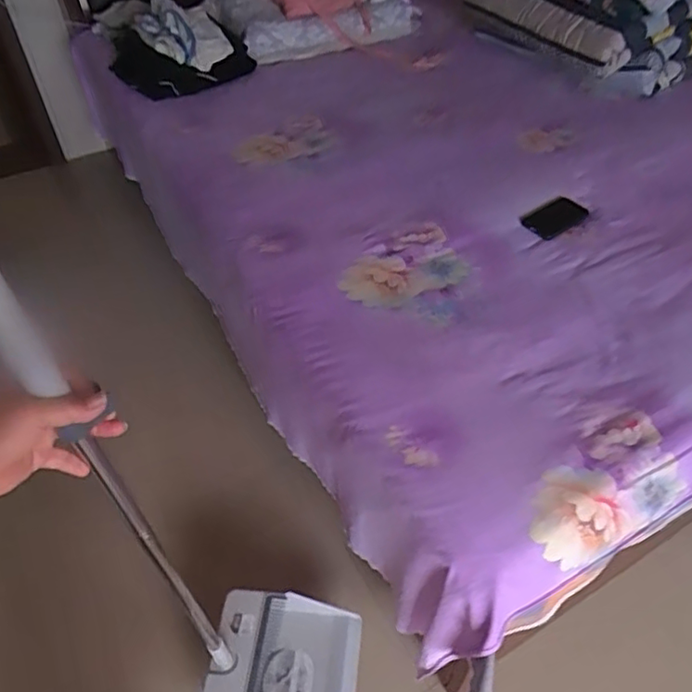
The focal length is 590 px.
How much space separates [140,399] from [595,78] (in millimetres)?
1560

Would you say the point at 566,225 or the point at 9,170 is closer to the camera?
the point at 566,225

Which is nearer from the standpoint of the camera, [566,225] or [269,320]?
[269,320]

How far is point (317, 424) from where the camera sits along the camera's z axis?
1.12 m

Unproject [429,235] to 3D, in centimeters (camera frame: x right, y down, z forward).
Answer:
(17.4, -23.2, 123.3)

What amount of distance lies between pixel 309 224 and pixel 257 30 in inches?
43.91

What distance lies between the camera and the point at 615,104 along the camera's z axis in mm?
1683

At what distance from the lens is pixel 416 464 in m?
0.86

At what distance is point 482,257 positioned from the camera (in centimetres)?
120.3

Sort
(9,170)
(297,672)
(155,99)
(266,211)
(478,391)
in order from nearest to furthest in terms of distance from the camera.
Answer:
(478,391) → (297,672) → (266,211) → (155,99) → (9,170)

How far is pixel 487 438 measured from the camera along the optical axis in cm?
88.5

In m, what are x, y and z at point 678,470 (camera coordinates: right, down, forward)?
(0.494, 0.185, 0.873)

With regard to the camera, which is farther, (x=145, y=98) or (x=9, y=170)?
(x=9, y=170)

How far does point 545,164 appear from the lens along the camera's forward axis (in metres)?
1.45

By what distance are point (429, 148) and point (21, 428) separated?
130.0 cm

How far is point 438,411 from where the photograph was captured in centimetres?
92.1

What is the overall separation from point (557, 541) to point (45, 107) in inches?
92.38

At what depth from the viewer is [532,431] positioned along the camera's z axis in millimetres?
893

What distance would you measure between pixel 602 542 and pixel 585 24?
1497mm

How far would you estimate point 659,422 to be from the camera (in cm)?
89.6

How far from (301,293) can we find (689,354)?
0.69m

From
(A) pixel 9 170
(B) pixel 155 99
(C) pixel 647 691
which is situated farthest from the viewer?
(A) pixel 9 170

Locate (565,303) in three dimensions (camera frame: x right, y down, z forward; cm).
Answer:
(41.0, -7.9, 109.9)
